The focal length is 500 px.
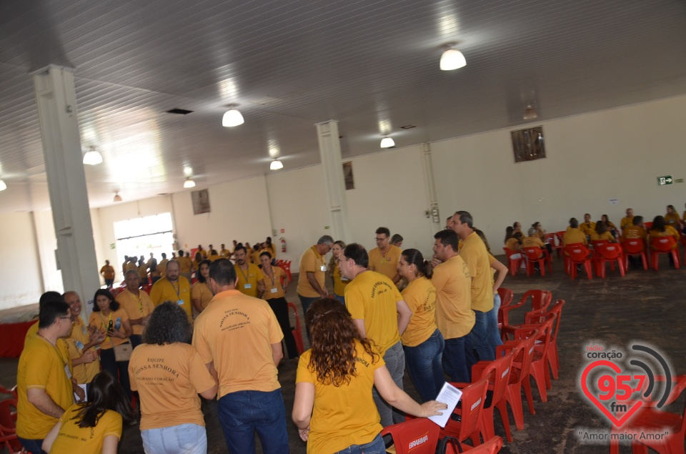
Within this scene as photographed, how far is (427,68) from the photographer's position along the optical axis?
7.45m

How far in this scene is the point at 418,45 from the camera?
6.36 m

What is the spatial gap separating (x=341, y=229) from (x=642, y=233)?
6.10m

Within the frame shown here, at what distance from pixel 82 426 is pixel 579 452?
10.3ft

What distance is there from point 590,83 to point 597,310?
498 centimetres

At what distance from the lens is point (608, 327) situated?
6.52 m

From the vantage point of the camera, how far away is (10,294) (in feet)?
69.4

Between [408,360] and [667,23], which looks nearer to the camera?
[408,360]

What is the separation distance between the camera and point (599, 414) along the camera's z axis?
4055 millimetres

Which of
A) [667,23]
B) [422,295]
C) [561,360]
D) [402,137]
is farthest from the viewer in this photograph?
[402,137]

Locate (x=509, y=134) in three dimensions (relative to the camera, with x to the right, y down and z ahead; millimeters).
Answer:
(4945, -2765, 14992)

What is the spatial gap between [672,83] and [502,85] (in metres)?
4.62

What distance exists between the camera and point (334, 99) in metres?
8.58

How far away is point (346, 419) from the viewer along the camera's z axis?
2.23 m

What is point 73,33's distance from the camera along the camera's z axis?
469cm

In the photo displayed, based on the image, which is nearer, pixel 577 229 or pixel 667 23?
pixel 667 23

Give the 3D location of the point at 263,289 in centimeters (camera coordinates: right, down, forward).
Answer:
(-104, 82, 657)

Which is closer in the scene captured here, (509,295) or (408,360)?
(408,360)

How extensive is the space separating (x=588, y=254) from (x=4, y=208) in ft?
66.8

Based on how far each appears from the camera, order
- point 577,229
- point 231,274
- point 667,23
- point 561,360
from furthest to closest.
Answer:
point 577,229 → point 667,23 → point 561,360 → point 231,274

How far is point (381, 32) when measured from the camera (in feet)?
18.8

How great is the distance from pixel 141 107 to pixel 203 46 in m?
2.71

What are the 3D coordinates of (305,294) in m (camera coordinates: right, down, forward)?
(-0.50, 0.90, 6.66)
